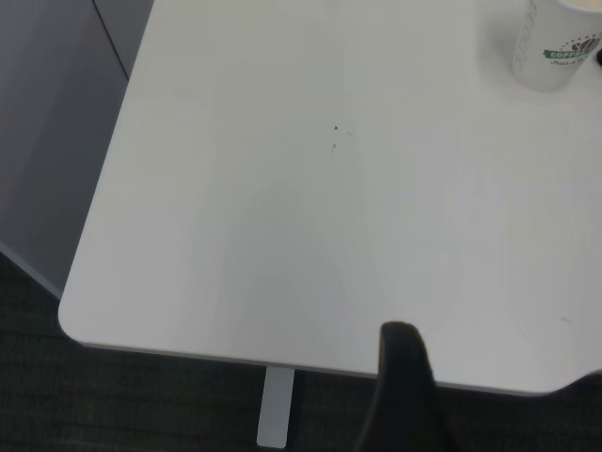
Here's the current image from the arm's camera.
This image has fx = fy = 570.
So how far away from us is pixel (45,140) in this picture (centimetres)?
About 88.5 centimetres
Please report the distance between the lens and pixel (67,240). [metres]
About 0.987 metres
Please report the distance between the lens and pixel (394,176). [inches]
About 22.0 inches
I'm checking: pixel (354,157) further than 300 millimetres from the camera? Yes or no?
Yes
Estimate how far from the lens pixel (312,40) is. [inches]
About 25.2 inches
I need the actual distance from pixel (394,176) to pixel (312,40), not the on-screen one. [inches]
About 7.6 inches
